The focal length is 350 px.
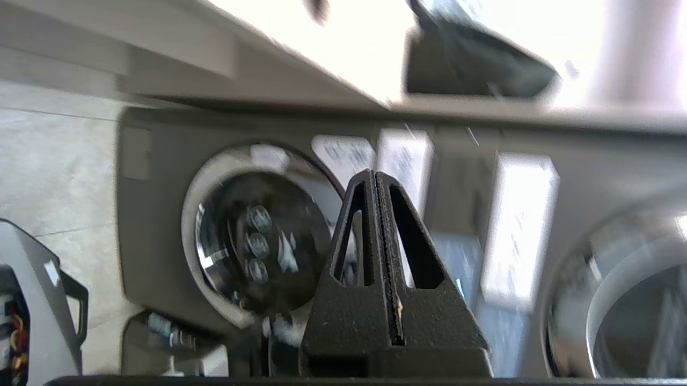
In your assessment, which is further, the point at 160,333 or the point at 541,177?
the point at 160,333

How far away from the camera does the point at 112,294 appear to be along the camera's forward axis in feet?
3.767

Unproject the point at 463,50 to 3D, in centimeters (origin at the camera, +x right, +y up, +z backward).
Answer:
(26.6, 31.8, -76.2)

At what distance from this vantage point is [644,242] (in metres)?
0.635

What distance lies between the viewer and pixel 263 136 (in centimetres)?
88.5

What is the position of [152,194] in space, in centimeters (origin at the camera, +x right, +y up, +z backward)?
(-57.7, 0.2, -105.4)

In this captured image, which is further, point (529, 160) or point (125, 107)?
point (125, 107)

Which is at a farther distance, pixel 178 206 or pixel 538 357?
pixel 178 206

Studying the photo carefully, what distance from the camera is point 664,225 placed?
622 millimetres

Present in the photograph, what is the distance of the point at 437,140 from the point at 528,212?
9.08 inches

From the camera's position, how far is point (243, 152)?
2.960 ft

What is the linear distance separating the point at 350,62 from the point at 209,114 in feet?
1.778

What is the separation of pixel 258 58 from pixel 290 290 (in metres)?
0.587

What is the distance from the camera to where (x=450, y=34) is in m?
0.793

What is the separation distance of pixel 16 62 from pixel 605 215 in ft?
4.467

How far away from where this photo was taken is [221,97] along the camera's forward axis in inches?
36.33

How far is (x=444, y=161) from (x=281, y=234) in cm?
44.9

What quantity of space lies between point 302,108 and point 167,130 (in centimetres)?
42.9

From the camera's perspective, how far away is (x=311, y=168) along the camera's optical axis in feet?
2.795

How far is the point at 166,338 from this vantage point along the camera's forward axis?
108.8 cm

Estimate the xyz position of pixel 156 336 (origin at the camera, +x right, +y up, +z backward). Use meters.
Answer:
(-0.594, -0.451, -1.106)
